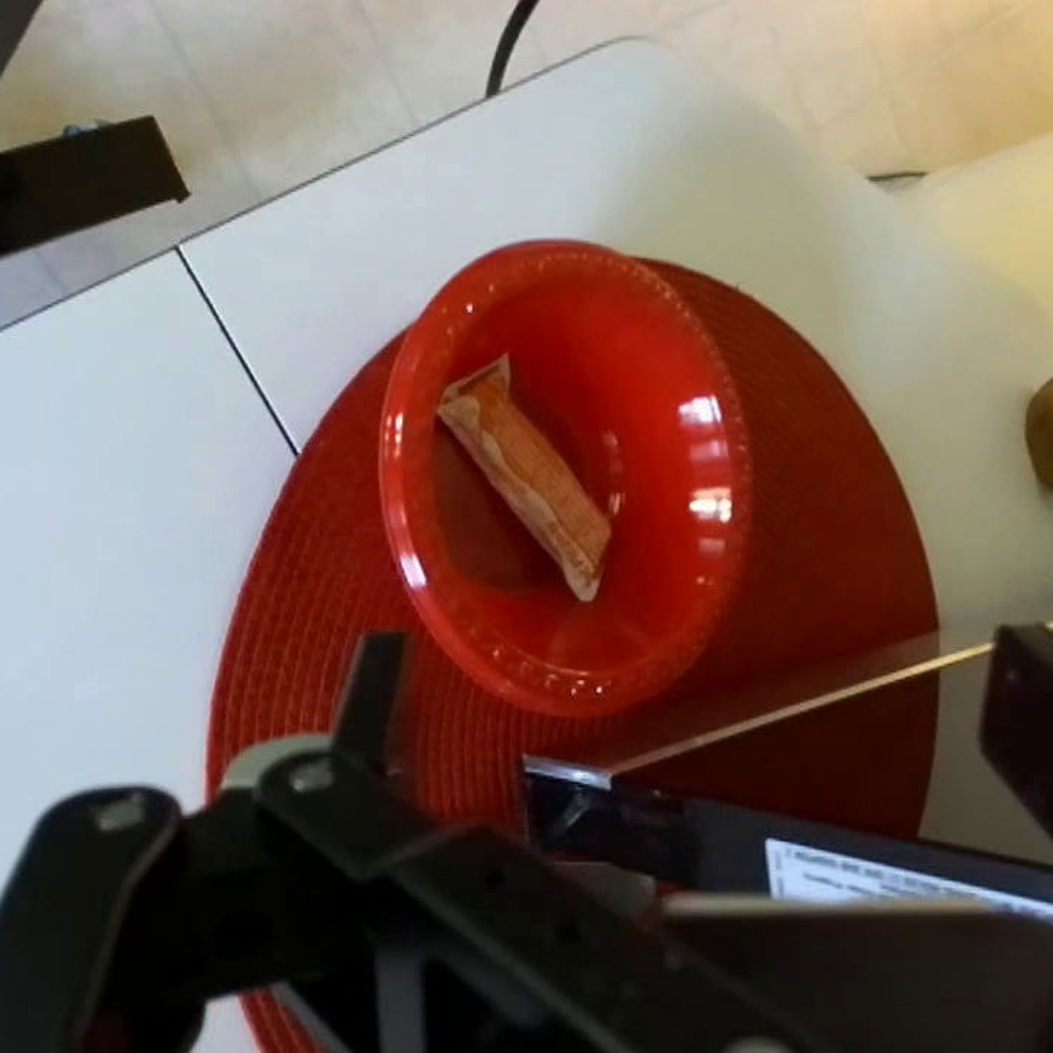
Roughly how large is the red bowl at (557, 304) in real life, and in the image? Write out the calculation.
Physical size: about 14.3 cm
Edge pixels: (565, 242), (565, 715)
Size in pixels = 715 - 242 = 473 px
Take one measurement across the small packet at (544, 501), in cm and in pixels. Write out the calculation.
Physical size: about 8.5 cm
Edge pixels: (466, 376), (597, 586)
Size in pixels = sqrt((597 - 466)^2 + (586 - 376)^2) = 248 px
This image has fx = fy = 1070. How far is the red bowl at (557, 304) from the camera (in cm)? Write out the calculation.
Depth = focal length * physical size / size in pixels = 1070 * 14.3 / 473 = 32.3 cm
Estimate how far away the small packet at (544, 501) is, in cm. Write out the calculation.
Depth = focal length * physical size / size in pixels = 1070 * 8.5 / 248 = 36.7 cm
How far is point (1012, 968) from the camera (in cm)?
8.9
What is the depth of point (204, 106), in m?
1.025
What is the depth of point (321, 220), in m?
0.332
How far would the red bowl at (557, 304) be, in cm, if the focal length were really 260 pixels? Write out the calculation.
Depth = focal length * physical size / size in pixels = 260 * 14.3 / 473 = 7.9 cm
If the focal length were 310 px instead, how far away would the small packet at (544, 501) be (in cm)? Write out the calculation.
Depth = focal length * physical size / size in pixels = 310 * 8.5 / 248 = 10.6 cm
